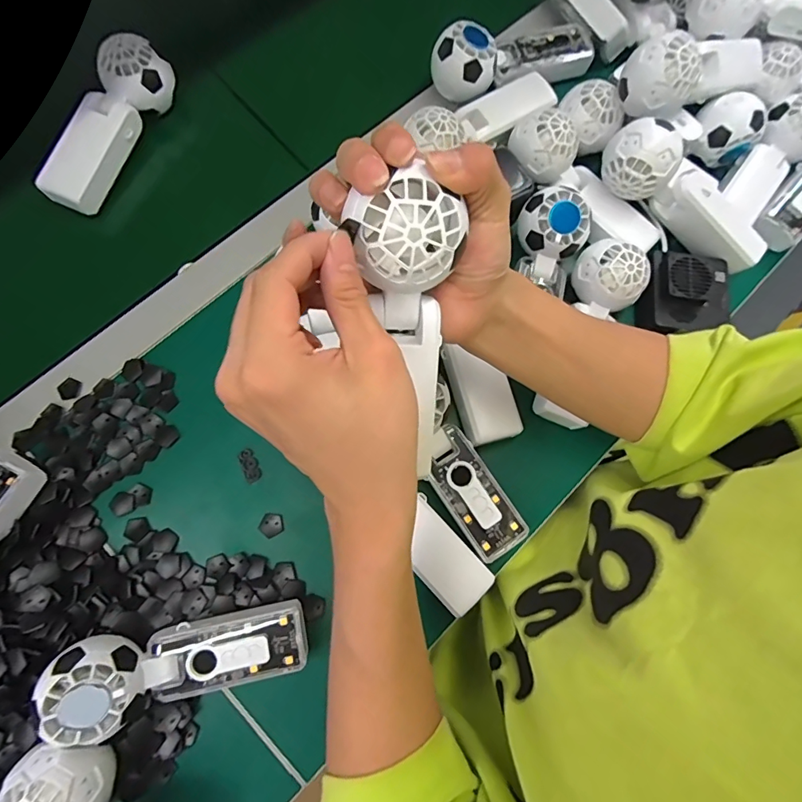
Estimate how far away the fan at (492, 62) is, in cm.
45.5
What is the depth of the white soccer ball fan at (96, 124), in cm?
42.0
